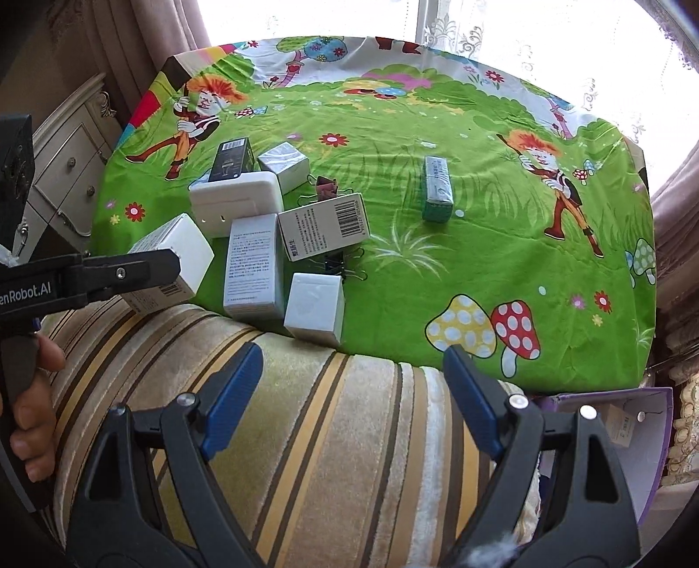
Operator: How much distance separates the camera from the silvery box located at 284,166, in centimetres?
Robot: 25.6 centimetres.
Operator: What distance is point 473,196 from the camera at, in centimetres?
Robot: 28.2 centimetres.
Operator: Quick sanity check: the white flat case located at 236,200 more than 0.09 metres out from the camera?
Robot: Yes.
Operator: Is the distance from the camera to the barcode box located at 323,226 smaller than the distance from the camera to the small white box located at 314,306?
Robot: No.
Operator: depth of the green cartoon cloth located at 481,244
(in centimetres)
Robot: 25.1 centimetres.
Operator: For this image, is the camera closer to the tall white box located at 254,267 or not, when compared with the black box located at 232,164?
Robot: Yes.
